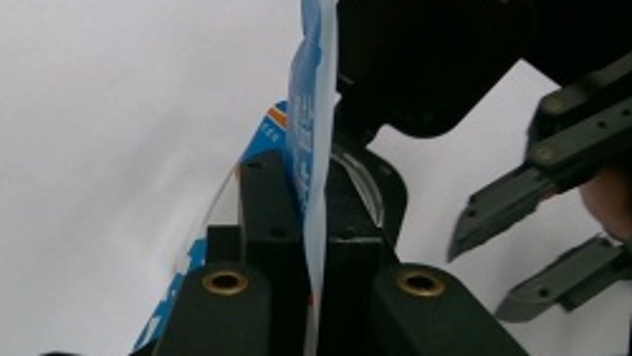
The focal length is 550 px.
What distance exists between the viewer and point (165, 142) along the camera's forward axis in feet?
1.003

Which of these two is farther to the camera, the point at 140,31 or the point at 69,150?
the point at 140,31

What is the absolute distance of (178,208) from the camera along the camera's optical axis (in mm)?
288

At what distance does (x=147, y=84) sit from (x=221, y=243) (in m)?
0.251

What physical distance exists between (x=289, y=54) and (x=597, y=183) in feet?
0.717

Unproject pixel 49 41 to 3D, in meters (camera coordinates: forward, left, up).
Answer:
(0.304, 0.157, 0.081)

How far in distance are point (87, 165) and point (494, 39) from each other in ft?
0.658

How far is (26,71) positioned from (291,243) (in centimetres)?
26.5

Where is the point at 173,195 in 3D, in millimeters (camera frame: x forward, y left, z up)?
(290, 78, -10)

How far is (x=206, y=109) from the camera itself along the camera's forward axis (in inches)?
13.08

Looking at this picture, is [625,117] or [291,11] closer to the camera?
[625,117]

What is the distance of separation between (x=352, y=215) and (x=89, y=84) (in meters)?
0.256

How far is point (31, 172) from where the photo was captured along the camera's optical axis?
258 mm

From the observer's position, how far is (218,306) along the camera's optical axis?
2.75 inches

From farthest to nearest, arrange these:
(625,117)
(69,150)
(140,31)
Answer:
(140,31) → (69,150) → (625,117)

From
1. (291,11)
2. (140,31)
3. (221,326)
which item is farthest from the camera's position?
(291,11)

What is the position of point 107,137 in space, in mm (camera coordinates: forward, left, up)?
(289, 115, 22)

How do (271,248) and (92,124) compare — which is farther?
(92,124)

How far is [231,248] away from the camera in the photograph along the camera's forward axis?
94 millimetres

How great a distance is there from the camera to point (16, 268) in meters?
0.231

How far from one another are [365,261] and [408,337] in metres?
0.019

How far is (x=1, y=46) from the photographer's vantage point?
287 mm

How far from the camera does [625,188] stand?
0.246 m
